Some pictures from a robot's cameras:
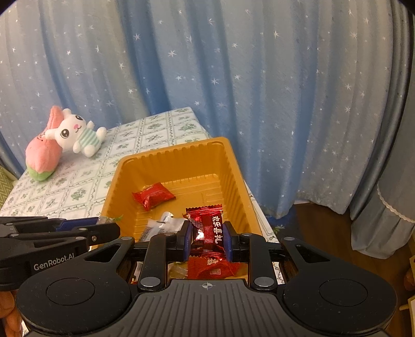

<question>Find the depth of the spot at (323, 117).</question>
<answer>77.6cm</answer>
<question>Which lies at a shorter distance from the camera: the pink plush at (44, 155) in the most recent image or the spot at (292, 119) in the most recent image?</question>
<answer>The pink plush at (44, 155) in the most recent image</answer>
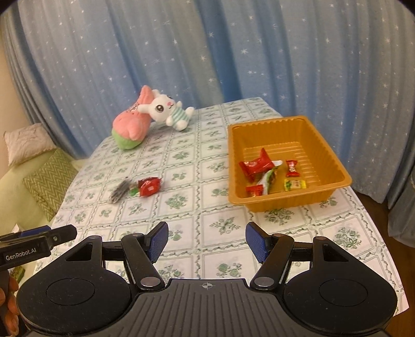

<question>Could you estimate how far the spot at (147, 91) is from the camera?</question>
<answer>63.4cm</answer>
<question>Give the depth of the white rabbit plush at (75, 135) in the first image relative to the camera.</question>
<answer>47.1cm</answer>
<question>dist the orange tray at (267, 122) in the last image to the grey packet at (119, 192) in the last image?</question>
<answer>41.9cm</answer>
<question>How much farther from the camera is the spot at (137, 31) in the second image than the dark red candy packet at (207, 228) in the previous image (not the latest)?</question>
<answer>53.6cm</answer>
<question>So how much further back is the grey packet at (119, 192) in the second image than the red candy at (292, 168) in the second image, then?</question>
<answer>8.3cm</answer>
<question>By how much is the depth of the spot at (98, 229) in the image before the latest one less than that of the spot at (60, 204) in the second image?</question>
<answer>90.3cm</answer>
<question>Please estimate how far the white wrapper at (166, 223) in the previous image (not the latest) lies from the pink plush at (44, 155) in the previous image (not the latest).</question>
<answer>47.1cm</answer>
